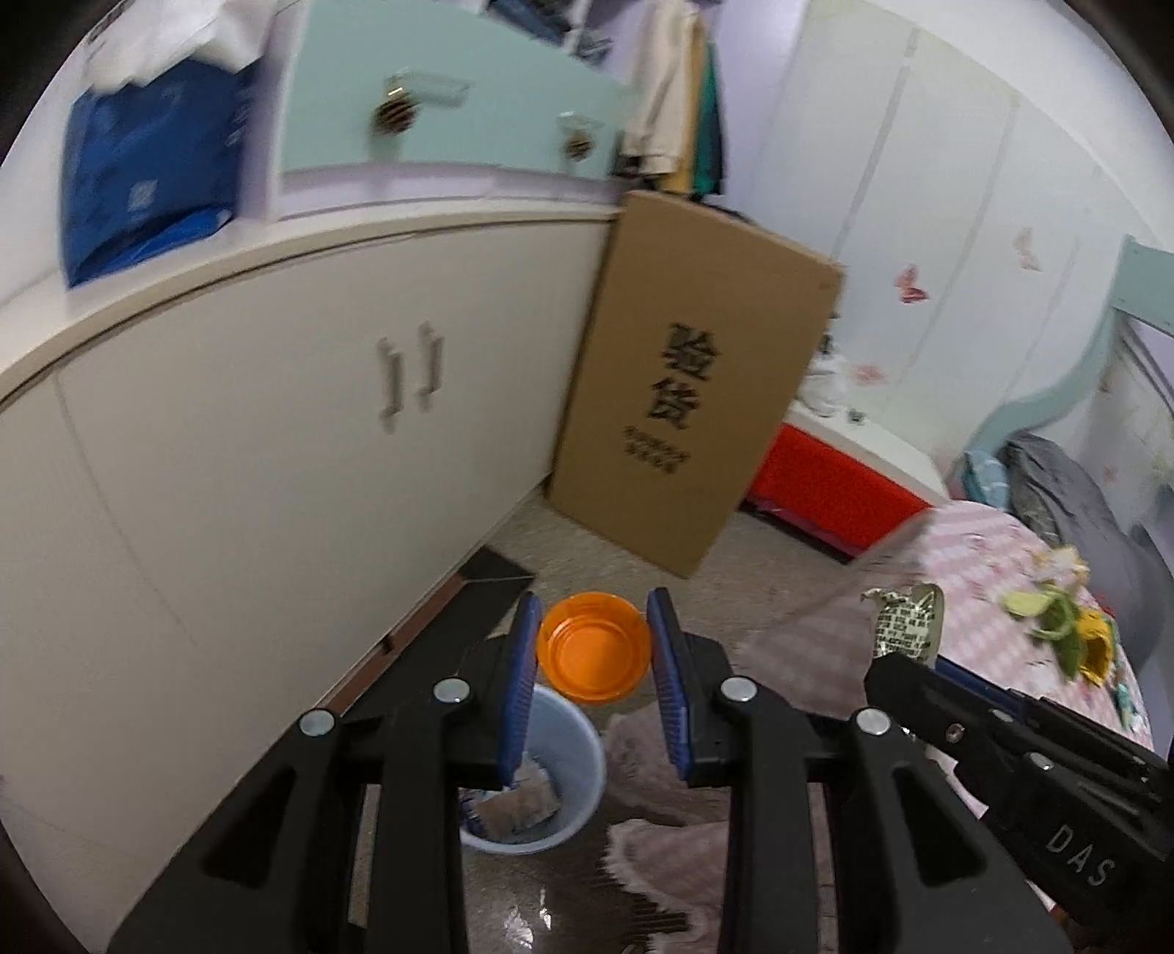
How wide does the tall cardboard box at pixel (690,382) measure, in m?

0.45 m.

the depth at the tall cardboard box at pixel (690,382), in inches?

34 in.

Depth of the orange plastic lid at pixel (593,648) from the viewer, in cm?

12 cm.

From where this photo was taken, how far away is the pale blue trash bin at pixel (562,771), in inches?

24 in.

